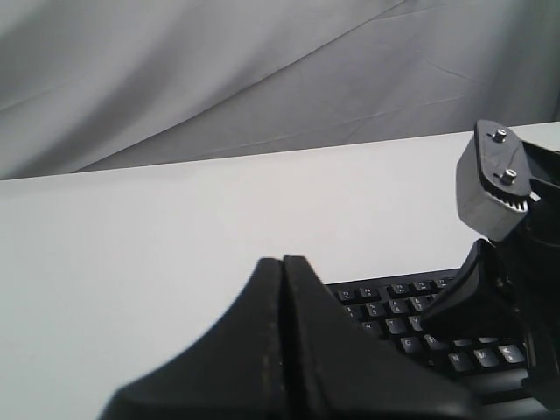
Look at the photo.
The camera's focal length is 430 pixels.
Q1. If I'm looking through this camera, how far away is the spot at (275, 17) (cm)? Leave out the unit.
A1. 90.9

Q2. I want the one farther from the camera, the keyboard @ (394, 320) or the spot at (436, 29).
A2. spot at (436, 29)

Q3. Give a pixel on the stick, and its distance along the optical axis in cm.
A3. Can't see any stick.

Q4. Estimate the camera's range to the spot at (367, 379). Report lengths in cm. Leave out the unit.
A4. 6.0

